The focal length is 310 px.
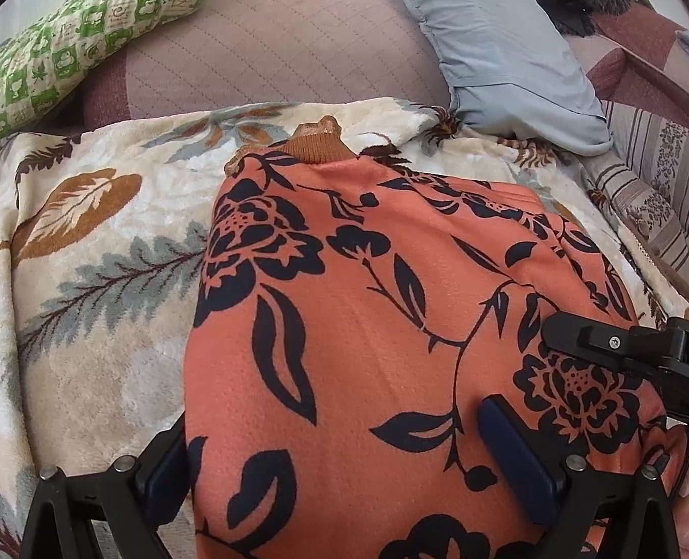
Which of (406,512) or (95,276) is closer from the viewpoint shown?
(406,512)

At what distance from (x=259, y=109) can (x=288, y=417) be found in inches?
11.94

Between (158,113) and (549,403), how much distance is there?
0.480 m

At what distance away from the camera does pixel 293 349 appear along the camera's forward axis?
0.084 metres

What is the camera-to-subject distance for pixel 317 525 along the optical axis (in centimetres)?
6.0

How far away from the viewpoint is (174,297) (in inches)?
5.95

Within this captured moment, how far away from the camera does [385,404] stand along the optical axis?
8.4 centimetres

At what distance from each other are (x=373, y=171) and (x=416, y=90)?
327 mm

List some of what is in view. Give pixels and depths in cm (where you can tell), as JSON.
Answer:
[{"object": "grey-blue pillow", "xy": [504, 49]}, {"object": "quilted mauve cushion", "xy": [267, 59], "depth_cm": 31.6}, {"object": "striped cover", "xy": [675, 184]}, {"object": "cream blanket", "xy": [96, 315], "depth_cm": 13.2}, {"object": "green checked pillow", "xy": [56, 54]}]

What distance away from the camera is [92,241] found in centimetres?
16.4

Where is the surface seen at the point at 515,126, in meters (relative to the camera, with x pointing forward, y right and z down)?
(0.308, 0.209, -0.196)

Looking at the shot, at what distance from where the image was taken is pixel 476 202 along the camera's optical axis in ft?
0.573

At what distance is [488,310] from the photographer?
11.5 cm

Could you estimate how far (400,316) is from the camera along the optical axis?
10.3 centimetres

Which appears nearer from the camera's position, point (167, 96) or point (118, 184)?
point (118, 184)

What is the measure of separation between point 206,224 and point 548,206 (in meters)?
0.334

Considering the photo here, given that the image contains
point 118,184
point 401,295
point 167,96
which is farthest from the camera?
point 167,96

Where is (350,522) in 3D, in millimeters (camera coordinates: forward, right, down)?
(63, 1, 63)
